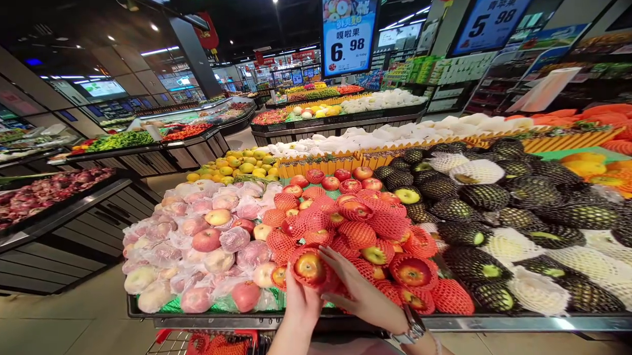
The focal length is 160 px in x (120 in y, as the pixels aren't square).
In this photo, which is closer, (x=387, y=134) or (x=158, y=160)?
(x=387, y=134)

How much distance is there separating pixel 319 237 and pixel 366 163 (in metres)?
0.520

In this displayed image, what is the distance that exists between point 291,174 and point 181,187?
553mm

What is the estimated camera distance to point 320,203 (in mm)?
561

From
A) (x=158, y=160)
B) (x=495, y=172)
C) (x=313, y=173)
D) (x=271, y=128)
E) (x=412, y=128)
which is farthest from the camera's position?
(x=158, y=160)

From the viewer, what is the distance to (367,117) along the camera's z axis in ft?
8.864

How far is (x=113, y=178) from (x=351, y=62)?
8.209 feet

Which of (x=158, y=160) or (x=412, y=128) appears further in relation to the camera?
(x=158, y=160)

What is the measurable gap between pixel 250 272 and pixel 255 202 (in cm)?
29.0

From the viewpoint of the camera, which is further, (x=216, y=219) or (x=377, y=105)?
(x=377, y=105)

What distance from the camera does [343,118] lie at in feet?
8.401

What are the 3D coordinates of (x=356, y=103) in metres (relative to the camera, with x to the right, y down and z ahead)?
(0.587, -1.509, 2.606)

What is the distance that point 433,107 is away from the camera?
512.5cm

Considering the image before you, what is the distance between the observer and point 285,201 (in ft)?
1.830

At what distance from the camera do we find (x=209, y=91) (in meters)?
0.473

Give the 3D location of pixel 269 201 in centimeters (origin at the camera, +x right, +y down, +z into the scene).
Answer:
(-18.5, 12.7, 61.2)

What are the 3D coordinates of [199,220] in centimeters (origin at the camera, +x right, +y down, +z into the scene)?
(-39.9, 19.7, 49.4)

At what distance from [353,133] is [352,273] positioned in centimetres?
115.7

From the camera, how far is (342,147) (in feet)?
2.991

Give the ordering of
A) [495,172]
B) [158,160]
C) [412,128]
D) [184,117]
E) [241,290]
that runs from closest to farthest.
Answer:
[241,290] < [495,172] < [412,128] < [158,160] < [184,117]

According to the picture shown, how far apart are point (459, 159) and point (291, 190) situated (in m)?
0.591

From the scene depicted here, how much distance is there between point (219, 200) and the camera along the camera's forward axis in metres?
0.593

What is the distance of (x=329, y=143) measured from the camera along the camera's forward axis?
101.7cm
